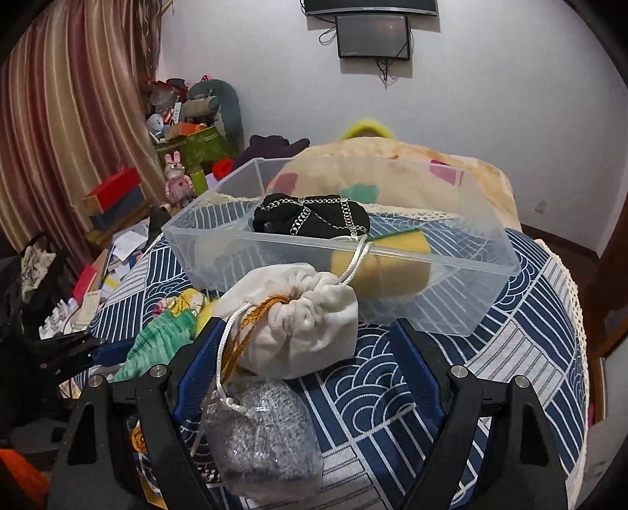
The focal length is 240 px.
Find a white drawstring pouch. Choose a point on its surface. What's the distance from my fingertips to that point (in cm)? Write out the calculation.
Where the fingertips would meet: pixel (309, 327), depth ≈ 12.9 cm
White drawstring pouch: pixel (302, 318), depth ≈ 11.6 cm
Forward = object depth - fingertip depth = 11.6 - 12.9 = -1.3 cm
Right of the fingertips ≈ -0.3 cm
Down from the fingertips ≈ -0.8 cm
Total distance = √(forward² + right² + down²) = √((-1.3)² + (-0.3)² + (-0.8)²) = 1.6 cm
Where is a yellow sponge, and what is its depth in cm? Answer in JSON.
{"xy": [389, 267], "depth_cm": 12.7}
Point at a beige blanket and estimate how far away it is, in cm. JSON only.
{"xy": [393, 169], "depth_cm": 24.0}
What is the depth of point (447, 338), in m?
0.148
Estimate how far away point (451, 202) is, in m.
0.241
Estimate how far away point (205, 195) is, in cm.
21.7
